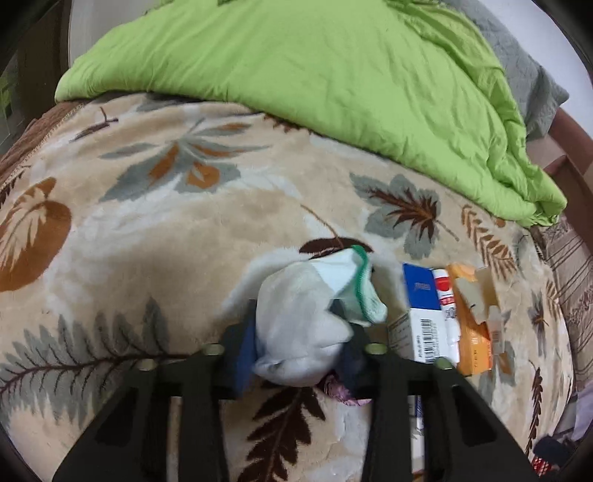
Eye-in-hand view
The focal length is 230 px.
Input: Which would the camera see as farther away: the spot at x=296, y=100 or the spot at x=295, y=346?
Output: the spot at x=296, y=100
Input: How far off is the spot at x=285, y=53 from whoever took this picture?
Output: 21.9 centimeters
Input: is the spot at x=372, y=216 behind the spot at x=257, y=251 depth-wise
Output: yes
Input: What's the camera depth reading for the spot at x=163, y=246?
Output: 12.3 centimeters
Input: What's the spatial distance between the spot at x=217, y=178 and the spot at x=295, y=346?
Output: 15.0 centimeters
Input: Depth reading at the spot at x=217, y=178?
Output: 17.6 centimeters
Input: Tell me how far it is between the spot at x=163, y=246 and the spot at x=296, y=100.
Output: 23.4 centimeters
